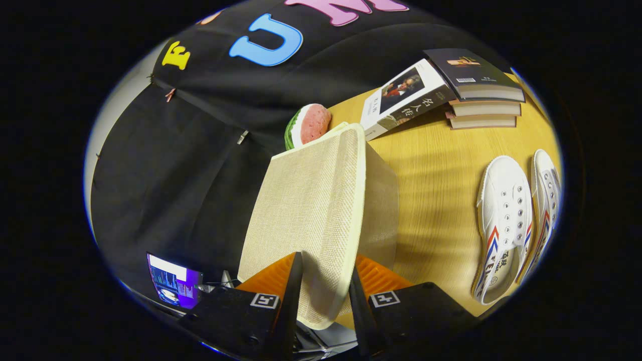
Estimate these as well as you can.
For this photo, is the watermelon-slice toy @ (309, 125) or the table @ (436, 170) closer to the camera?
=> The table is closest.
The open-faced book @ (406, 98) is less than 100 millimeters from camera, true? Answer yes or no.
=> No
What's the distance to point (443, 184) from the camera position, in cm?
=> It's roughly 24.0 centimeters from the lens.
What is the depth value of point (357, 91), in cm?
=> Looks like 62.6 centimeters.
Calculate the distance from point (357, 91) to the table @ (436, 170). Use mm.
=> Best guess: 599 millimeters.
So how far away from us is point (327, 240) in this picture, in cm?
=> Somewhere near 13.4 centimeters.
